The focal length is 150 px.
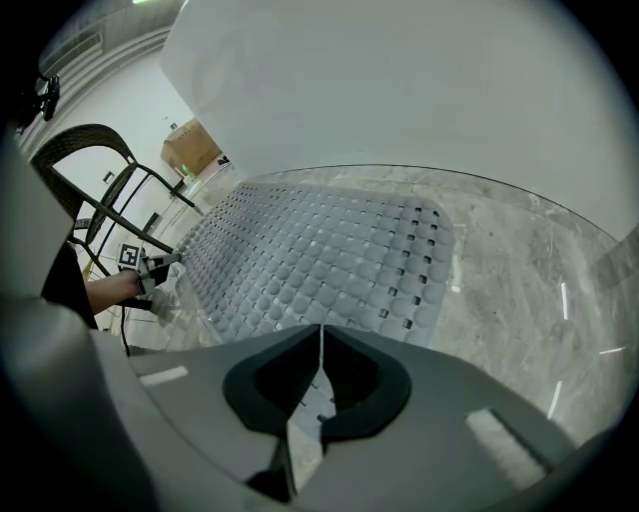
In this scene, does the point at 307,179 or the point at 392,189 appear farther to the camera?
the point at 307,179

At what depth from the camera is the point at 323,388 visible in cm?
14.0

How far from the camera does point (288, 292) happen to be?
219mm

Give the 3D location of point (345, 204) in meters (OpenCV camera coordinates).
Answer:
(0.042, -0.087, 0.271)

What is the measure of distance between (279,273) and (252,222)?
0.18m

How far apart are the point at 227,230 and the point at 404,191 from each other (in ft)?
1.45

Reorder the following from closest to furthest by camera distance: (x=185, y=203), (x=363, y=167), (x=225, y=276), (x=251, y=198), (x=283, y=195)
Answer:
(x=225, y=276) → (x=363, y=167) → (x=283, y=195) → (x=251, y=198) → (x=185, y=203)

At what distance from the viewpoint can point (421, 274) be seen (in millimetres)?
166

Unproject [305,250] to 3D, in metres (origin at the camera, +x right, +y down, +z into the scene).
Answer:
(-0.030, -0.002, 0.248)

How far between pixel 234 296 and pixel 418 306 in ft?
0.96

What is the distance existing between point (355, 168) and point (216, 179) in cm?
96.6

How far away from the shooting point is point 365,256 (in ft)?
0.67

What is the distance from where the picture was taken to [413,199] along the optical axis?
22.5 cm

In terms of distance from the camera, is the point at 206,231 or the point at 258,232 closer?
the point at 258,232

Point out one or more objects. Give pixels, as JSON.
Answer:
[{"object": "bathtub wall", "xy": [398, 89]}]

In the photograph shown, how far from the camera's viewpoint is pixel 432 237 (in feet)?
0.60

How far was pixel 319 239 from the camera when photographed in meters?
0.25

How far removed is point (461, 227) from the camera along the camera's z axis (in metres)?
0.18
